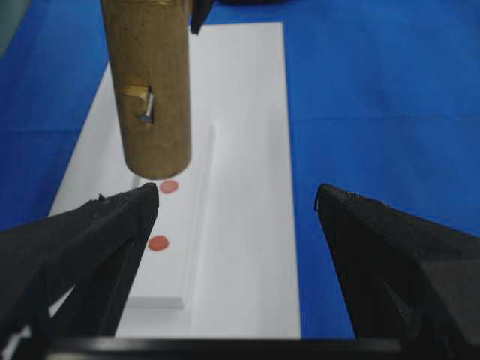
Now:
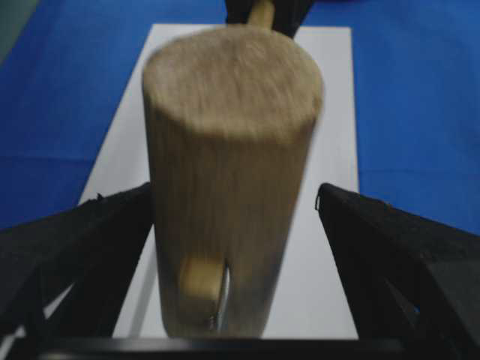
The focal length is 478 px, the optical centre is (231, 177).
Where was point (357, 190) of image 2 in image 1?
[288, 134]
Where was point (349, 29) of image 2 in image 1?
[281, 22]
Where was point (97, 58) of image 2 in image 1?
[75, 55]
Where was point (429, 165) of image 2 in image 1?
[343, 113]
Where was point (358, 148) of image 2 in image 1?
[289, 106]
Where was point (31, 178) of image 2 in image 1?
[27, 144]
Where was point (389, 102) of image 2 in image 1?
[313, 72]
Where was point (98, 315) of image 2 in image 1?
on the gripper
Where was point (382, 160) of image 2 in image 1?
[307, 112]
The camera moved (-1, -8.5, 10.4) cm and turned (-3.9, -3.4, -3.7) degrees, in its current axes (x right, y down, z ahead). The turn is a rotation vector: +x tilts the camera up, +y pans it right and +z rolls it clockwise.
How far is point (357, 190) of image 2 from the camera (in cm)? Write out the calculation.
Same point in image 1: (288, 134)
Lens distortion: small
Corrected for the turn = (288, 134) rotated by (3.9, 3.4, 3.7) degrees = (321, 105)
Disparity in y = 105 - 190 = -85 px
Pixels from centre = 105 - 177 = -72 px
Depth = (focal length × move down - pixels from centre × move ahead) / disparity = (478 × (-8.5) - (-72) × 10.4) / (-85) = (-4063 - (-748.8)) / (-85) = -3314.2 / (-85) = 39.0 cm
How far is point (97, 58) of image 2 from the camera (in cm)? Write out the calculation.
Same point in image 1: (75, 55)
Lens distortion: small
Corrected for the turn = (75, 55) rotated by (3.9, 3.4, 3.7) degrees = (112, 13)
Disparity in y = 13 - 58 = -45 px
Pixels from centre = 13 - 177 = -164 px
Depth = (focal length × move down - pixels from centre × move ahead) / disparity = (478 × (-8.5) - (-164) × 10.4) / (-45) = (-4063 - (-1705.6)) / (-45) = -2357.4 / (-45) = 52.4 cm
